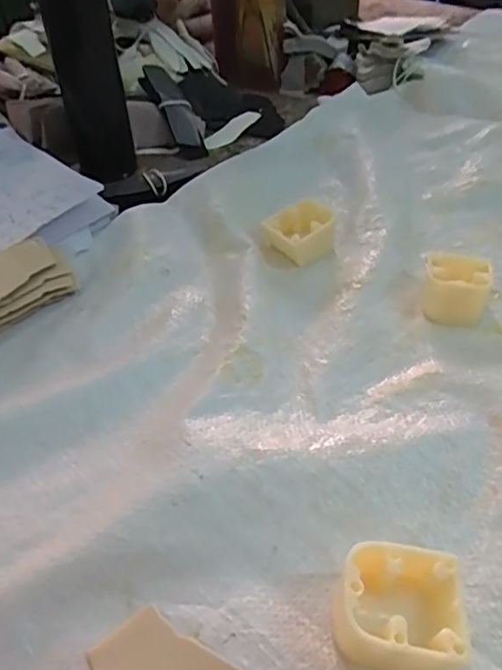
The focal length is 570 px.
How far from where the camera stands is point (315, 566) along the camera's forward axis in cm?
30.2

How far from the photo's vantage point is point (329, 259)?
51.8 cm

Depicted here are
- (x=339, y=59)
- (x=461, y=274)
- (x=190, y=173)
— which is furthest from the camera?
(x=339, y=59)

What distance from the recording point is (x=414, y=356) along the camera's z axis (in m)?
0.42

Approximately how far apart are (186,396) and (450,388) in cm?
17.8

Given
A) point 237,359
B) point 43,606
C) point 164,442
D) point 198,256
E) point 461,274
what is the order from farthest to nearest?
point 198,256
point 461,274
point 237,359
point 164,442
point 43,606

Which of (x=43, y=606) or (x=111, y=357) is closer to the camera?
(x=43, y=606)

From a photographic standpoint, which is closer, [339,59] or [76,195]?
[76,195]

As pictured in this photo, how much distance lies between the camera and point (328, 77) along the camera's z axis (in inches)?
32.37

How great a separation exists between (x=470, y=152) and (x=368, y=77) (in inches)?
8.76

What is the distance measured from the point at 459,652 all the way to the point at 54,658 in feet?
0.62

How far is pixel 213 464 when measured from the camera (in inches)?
13.01

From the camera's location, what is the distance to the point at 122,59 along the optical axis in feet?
2.71

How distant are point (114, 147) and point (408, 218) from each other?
36.4cm

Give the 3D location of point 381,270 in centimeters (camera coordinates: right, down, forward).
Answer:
(11.3, -5.6, 49.4)

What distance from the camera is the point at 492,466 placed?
1.108 ft

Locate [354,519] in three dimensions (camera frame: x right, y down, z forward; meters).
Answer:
(0.057, 0.102, 0.313)

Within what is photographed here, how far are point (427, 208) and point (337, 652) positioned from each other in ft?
1.44

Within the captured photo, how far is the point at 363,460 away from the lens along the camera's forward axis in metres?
0.34

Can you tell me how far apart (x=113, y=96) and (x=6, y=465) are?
1.477 feet

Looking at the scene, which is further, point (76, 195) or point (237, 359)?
point (76, 195)

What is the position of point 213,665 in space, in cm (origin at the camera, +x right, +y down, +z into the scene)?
(-1.8, 15.5, 26.5)

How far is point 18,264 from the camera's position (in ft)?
1.49
